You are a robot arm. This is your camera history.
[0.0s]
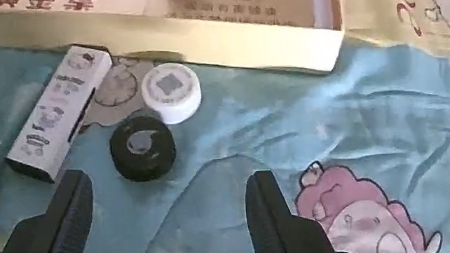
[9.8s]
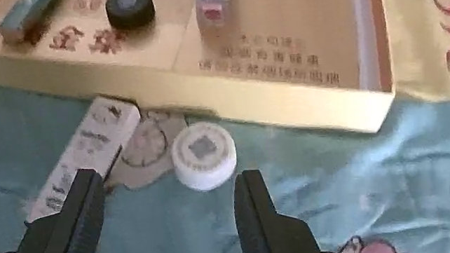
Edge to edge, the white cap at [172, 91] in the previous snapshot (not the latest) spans 3.2 centimetres.
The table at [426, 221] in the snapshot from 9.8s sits 16.4 centimetres from the camera.
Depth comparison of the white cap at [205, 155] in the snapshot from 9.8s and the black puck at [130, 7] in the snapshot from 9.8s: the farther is the black puck.
